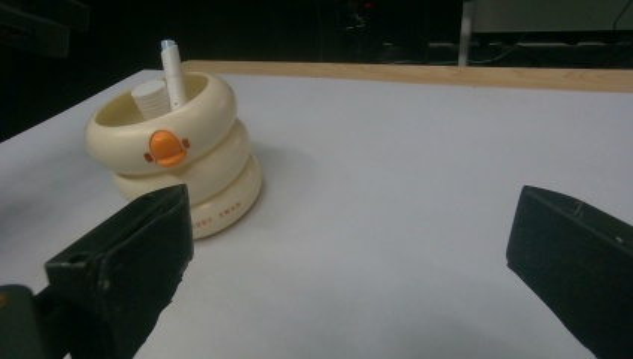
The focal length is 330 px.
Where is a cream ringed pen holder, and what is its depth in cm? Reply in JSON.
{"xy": [185, 147], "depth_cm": 19.6}
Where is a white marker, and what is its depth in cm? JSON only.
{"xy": [170, 56], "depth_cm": 22.2}
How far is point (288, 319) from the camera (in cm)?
18.6
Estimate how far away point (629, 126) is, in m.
0.256
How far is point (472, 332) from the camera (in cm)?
16.3
